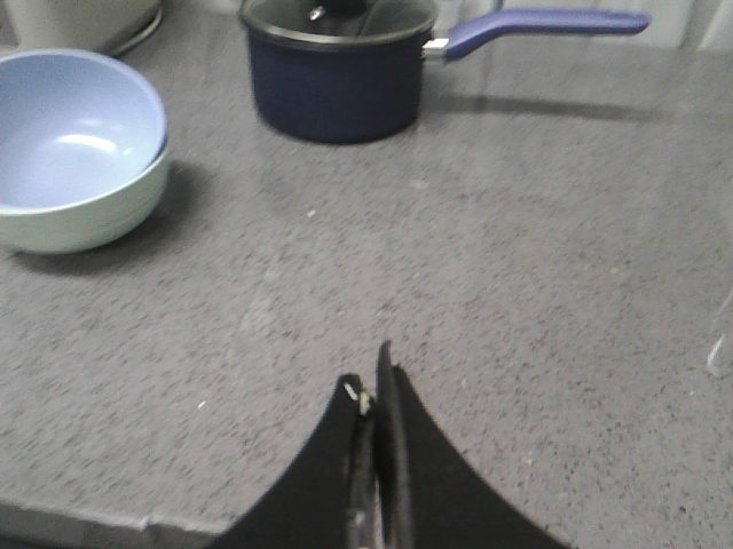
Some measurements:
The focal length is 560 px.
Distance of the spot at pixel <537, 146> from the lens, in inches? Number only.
19.6
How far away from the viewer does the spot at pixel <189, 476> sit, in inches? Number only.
10.2
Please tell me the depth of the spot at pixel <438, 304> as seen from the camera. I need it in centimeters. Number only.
34.6
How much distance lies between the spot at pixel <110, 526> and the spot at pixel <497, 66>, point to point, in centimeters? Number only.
57.1
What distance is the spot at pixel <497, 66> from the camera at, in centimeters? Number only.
63.1
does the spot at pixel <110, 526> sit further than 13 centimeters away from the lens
yes
